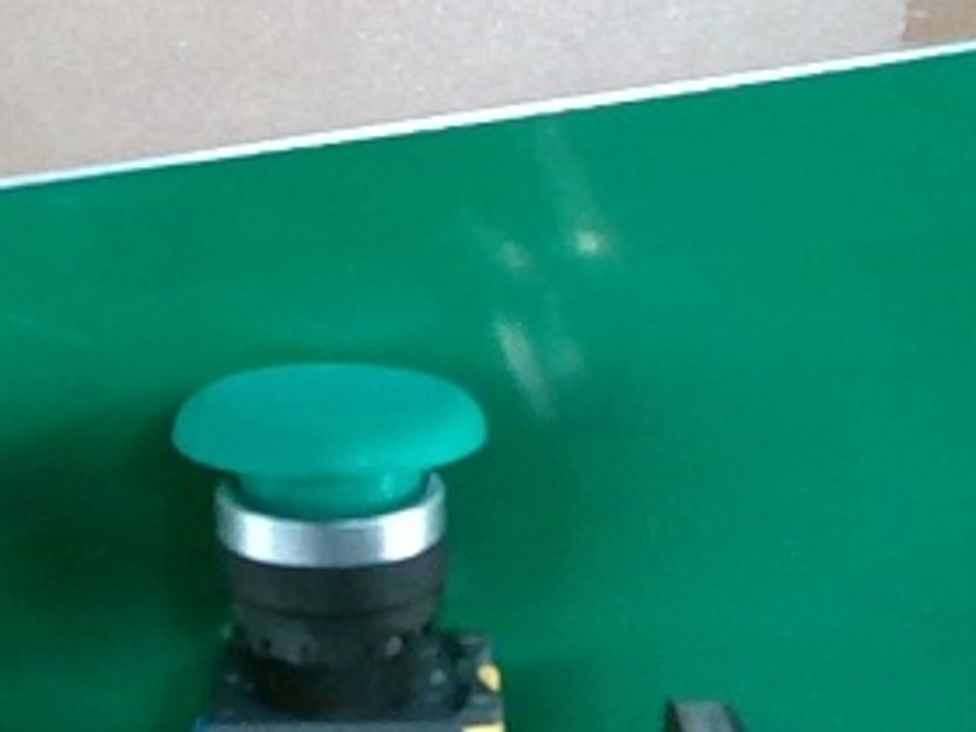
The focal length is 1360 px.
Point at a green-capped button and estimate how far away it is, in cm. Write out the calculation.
Position in the image: (323, 443)
Opposite edges: (176, 443), (481, 443)
Size in the image = 481 - 176 = 305 px
True size ~ 4.0 cm
Distance = focal length * true size / size in the image = 1360 * 4.0 / 305 = 17.8 cm
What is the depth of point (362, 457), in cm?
16.8
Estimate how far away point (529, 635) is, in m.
0.19
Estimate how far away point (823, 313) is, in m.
0.19
